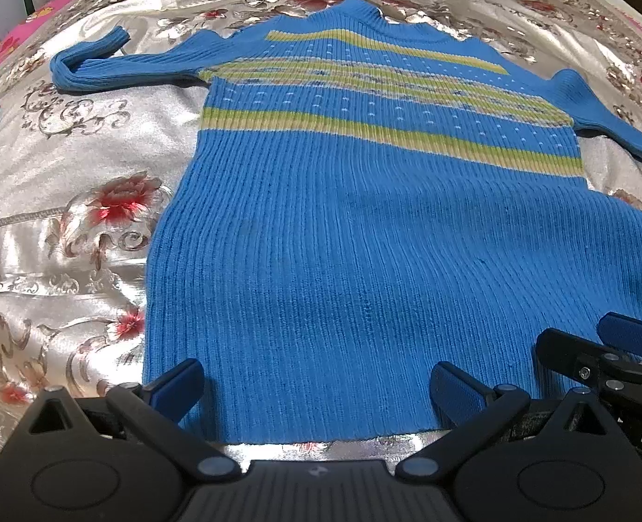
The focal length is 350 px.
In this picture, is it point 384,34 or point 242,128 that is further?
point 384,34

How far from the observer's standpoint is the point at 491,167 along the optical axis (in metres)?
0.25

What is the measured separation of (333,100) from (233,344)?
204 mm

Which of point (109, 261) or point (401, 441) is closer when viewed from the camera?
point (401, 441)

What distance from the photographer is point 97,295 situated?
0.561 feet

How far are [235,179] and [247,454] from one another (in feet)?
0.53

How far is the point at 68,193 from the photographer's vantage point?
0.20 metres

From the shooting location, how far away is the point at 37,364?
144 mm

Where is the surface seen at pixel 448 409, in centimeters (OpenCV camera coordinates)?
(5.1, 5.8, 12.1)

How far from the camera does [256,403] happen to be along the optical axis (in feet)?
0.49

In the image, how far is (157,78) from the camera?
0.904 ft

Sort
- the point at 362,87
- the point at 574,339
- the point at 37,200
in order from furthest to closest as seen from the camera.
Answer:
the point at 362,87
the point at 37,200
the point at 574,339

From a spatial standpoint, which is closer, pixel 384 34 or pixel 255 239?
pixel 255 239

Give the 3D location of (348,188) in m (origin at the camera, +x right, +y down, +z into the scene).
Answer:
(0.017, -0.045, 0.208)

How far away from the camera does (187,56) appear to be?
0.30 metres

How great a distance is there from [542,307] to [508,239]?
48 millimetres

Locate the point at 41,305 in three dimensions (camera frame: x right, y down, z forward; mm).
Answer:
(-173, 24, 162)

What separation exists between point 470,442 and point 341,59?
33.7 centimetres

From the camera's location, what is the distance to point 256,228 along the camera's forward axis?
193mm

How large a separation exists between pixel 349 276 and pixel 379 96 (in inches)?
7.07

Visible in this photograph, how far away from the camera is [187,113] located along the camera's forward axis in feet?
0.86

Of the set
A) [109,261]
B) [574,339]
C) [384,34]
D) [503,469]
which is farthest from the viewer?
[384,34]

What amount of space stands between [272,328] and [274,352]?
1.2cm
